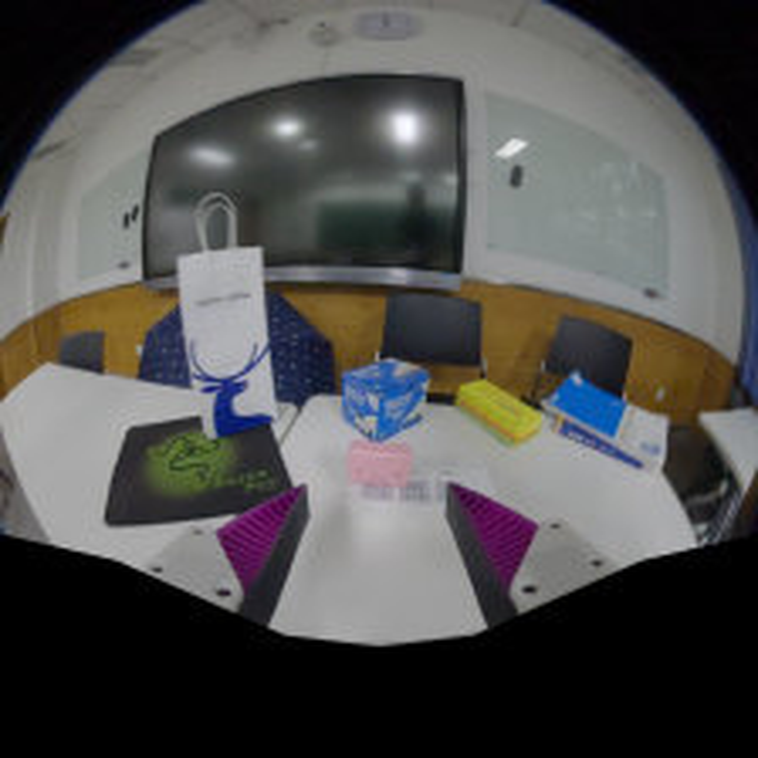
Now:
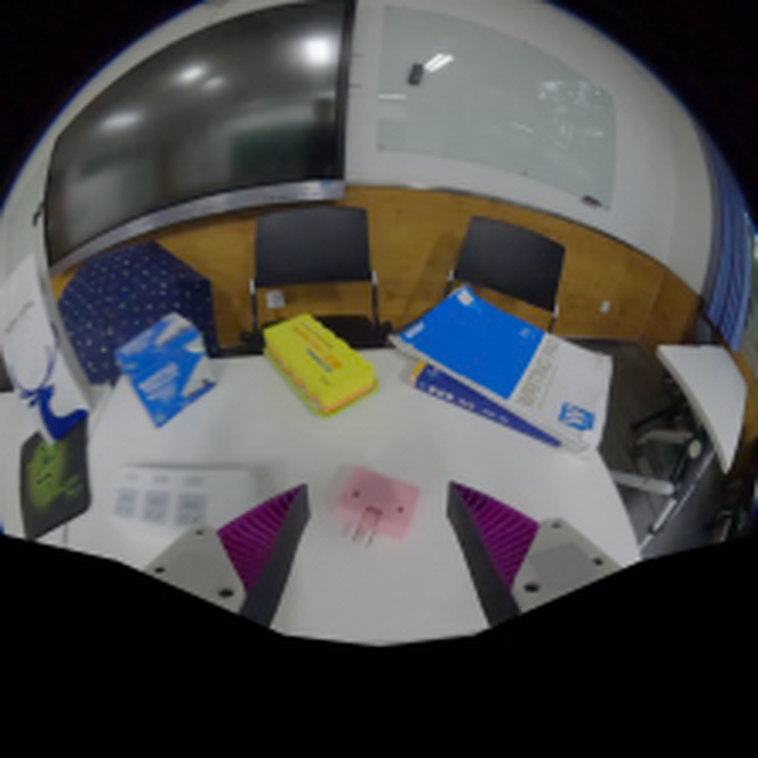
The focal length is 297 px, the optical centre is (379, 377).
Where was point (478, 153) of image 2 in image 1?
[565, 255]
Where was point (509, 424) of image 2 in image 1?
[613, 455]
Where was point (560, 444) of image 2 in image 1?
[642, 466]
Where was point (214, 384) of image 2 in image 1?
[422, 418]
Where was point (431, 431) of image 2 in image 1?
[574, 457]
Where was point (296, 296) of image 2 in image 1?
hidden
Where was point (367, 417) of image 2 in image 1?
[536, 448]
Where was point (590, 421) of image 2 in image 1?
[658, 450]
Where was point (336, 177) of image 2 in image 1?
[453, 270]
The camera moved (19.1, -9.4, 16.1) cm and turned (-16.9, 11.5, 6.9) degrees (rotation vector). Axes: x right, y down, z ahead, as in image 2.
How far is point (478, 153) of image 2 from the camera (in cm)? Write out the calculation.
Same point in image 1: (565, 255)
Lens distortion: too large to triangulate
Estimated depth ≈ 100.6 cm
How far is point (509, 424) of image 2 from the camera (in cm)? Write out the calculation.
Same point in image 1: (613, 455)
Lens distortion: too large to triangulate
Estimated depth ≈ 33.1 cm
